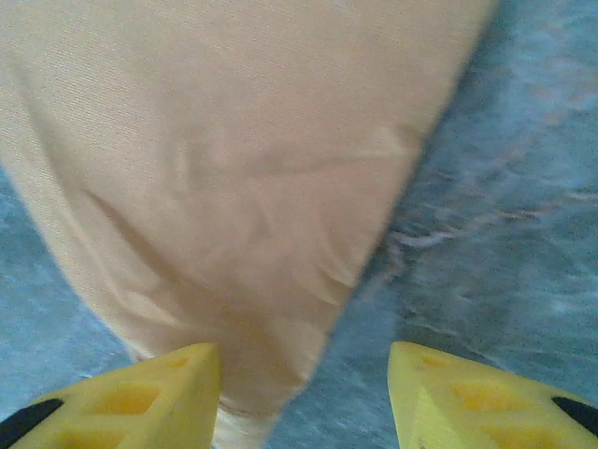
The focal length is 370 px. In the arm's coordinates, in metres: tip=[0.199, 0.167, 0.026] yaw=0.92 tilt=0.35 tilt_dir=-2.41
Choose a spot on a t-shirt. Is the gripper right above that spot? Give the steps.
T-shirt: at (234, 168)
Spot straight below the gripper: (317, 331)
Offset right in the image ≈ -0.023 m
Offset up in the image ≈ 0.045 m
Image right, in the arm's axes = (cos(yaw), sin(yaw)) = (cos(0.92), sin(0.92)) = (0.606, 0.796)
Image up, in the arm's axes = (-sin(yaw), cos(yaw)) = (-0.796, 0.606)
Move = offset right * image right + offset up * image up = -0.023 * (0.606, 0.796) + 0.045 * (-0.796, 0.606) = (-0.050, 0.009) m
Target = tip + move = (0.199, 0.167) + (-0.050, 0.009) = (0.149, 0.176) m
Length of the move = sqrt((-0.050)^2 + 0.009^2) = 0.051 m
Lined up (within 0.02 m)? 0.051 >= 0.02, so no
